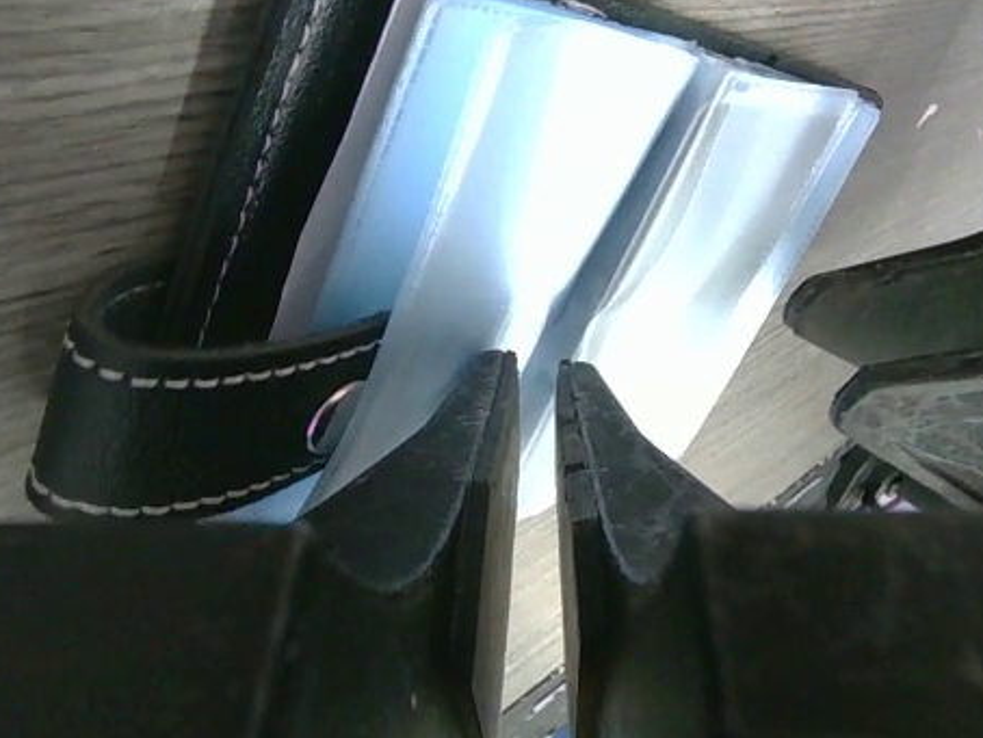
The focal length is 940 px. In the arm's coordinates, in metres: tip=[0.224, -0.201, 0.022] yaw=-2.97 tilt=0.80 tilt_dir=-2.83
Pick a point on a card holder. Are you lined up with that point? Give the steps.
Card holder: at (187, 403)
Going straight down, the gripper lands at: (488, 336)
Error right in the image ≈ -0.052 m
Error up in the image ≈ 0.042 m (measured parallel to the ground, though from here the point appears below the landing spot)
Image right, in the arm's axes = (cos(yaw), sin(yaw)) = (cos(-2.97), sin(-2.97)) = (-0.985, -0.171)
Image up, in the arm's axes = (-sin(yaw), cos(yaw)) = (0.171, -0.985)
Move = error right * image right + error up * image up = -0.052 * (-0.985, -0.171) + 0.042 * (0.171, -0.985) = (0.058, -0.032) m
Target = tip + move = (0.224, -0.201) + (0.058, -0.032) = (0.282, -0.233) m
Length of the move = sqrt(0.058^2 + (-0.032)^2) = 0.066 m
Lined up (within 0.02 m)? 0.066 >= 0.02, so no
